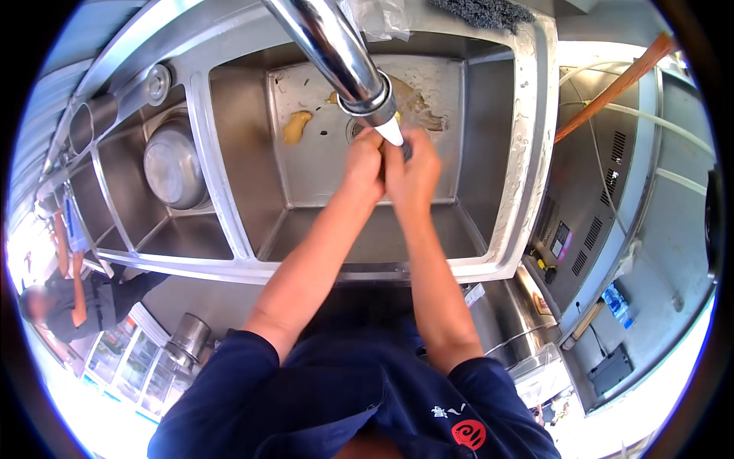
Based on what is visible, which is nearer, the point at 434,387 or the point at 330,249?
the point at 434,387

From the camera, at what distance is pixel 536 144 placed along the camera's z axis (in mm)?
310

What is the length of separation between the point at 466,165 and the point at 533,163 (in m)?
0.24

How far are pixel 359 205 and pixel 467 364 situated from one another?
10.68 inches

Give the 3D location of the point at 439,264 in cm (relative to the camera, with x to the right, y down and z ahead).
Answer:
(10.8, 6.1, 32.9)

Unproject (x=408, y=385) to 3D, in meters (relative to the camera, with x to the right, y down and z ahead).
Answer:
(0.046, 0.173, 0.204)

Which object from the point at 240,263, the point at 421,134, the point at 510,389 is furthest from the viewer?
the point at 240,263

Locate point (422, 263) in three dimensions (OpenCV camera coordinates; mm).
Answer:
(82, 59, 331)

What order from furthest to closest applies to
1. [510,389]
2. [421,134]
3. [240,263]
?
[240,263] → [421,134] → [510,389]

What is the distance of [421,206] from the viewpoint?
323mm

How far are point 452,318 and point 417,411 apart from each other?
0.17m

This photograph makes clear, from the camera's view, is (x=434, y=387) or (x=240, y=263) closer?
(x=434, y=387)

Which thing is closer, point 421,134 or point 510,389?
point 510,389

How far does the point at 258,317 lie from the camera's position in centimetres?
28.1

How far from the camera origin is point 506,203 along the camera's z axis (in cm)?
38.1

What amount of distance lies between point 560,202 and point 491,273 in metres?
1.15

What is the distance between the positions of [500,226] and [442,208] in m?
0.25

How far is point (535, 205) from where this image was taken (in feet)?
1.20

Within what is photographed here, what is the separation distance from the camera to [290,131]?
548 mm

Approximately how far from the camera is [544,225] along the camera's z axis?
0.97 meters

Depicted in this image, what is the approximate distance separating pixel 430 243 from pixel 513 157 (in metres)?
0.21

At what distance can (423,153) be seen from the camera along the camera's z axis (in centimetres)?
30.6

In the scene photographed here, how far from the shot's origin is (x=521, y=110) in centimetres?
28.9
